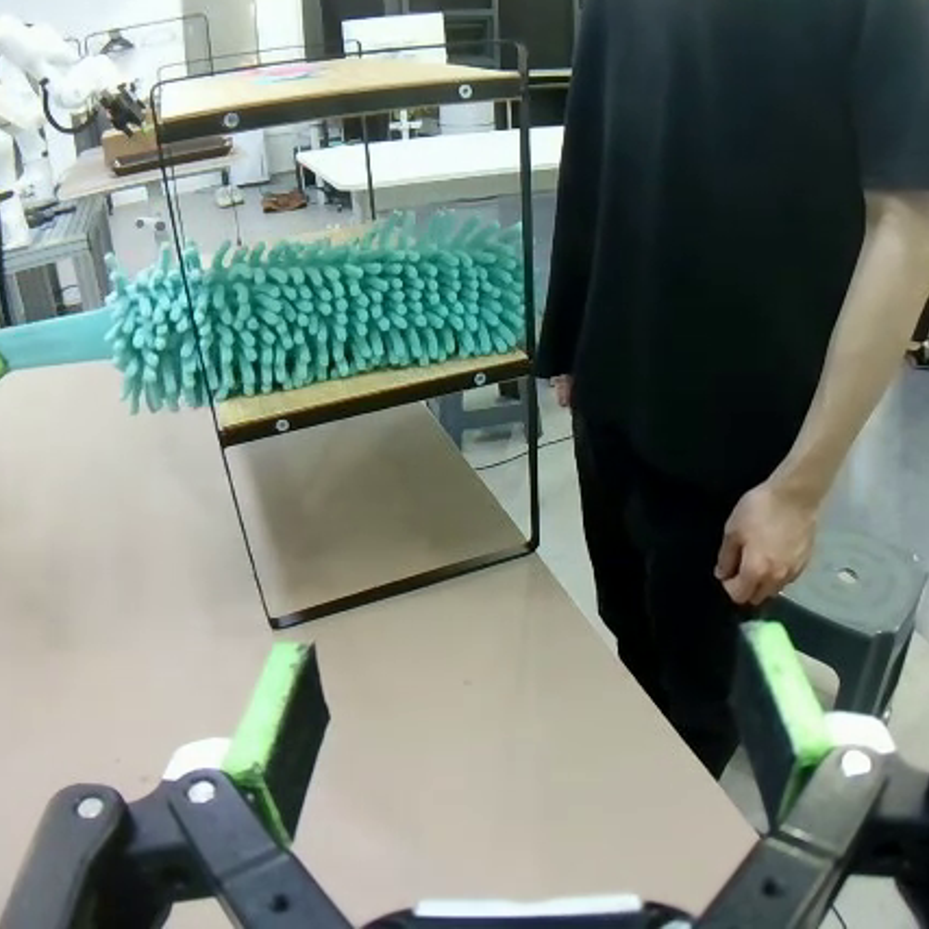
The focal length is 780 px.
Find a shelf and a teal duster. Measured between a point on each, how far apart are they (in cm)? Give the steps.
Shelf: pixel (375, 390), depth ≈ 47.8 cm
Teal duster: pixel (327, 307), depth ≈ 47.9 cm
Difference in the image plane ≈ 6.1 cm
Depth difference = 47.9 - 47.8 = 0.1 cm
Straight-line distance = sqrt(difference in the image plane^2 + depth difference^2) = sqrt(6.1^2 + 0.1^2) = 6.1 cm
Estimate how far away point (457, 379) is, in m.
0.49
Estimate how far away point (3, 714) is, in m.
0.44
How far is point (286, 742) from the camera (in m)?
0.12
